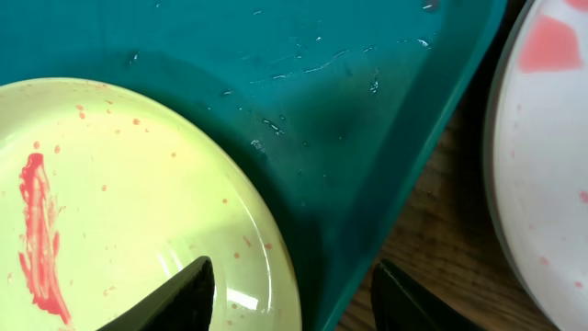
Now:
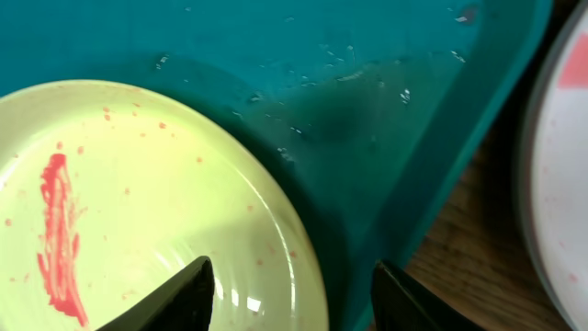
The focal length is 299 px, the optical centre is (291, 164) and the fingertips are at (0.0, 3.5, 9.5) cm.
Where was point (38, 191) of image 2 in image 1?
[17, 191]
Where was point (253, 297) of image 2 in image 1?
[231, 288]
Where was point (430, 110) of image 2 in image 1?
[398, 98]
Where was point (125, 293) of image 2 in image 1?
[106, 290]
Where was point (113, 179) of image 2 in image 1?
[91, 177]
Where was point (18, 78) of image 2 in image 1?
out of view
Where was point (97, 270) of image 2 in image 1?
[77, 268]
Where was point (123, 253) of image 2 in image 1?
[101, 250]
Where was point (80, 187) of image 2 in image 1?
[58, 185]
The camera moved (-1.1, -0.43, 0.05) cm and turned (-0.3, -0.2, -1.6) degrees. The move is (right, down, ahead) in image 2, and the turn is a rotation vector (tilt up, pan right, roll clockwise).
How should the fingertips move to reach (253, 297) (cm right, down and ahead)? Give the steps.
Match in image 1: (231, 288)
Lens distortion: small
Without the rotation = (231, 288) rotated by (0.3, 0.2, 1.6) degrees = (229, 284)
Parallax in x = 229 - 253 = -24 px
Pixels from centre = 229 - 291 = -62 px
Depth = (focal length * move right - pixels from centre * move ahead) / parallax = (299 * (-1.1) - (-62) * 0.05) / (-24) = (-328.9 - (-3.1)) / (-24) = -325.8 / (-24) = 13.6 cm
Right of the camera = (x - centre x) * depth / focal length = (253 - 291) * 13.6 / 299 = -1.7 cm
Down from the camera = (y - centre y) * depth / focal length = (297 - 164) * 13.6 / 299 = 6.0 cm
From the fingertips = (right, down, depth) - fingertips = (-1.7, 6.0, 13.6) - (0.0, 3.5, 9.5) = (-1.7, 2.5, 4.1) cm
Between the fingers? no
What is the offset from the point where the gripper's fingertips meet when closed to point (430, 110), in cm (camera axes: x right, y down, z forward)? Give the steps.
Match in image 1: (398, 98)
Lens distortion: small
Without the rotation = (398, 98) rotated by (0.3, 0.2, 1.6) degrees = (401, 99)
Parallax in x = 401 - 430 = -29 px
Pixels from centre = 401 - 291 = 110 px
Depth = (focal length * move right - pixels from centre * move ahead) / parallax = (299 * (-1.1) - 110 * 0.05) / (-29) = (-328.9 - 5.5) / (-29) = -334.4 / (-29) = 11.5 cm
Right of the camera = (x - centre x) * depth / focal length = (430 - 291) * 11.5 / 299 = 5.3 cm
Down from the camera = (y - centre y) * depth / focal length = (110 - 164) * 11.5 / 299 = -2.1 cm
From the fingertips = (right, down, depth) - fingertips = (5.3, -2.1, 11.5) - (0.0, 3.5, 9.5) = (5.3, -5.6, 2.0) cm
Between the fingers? no
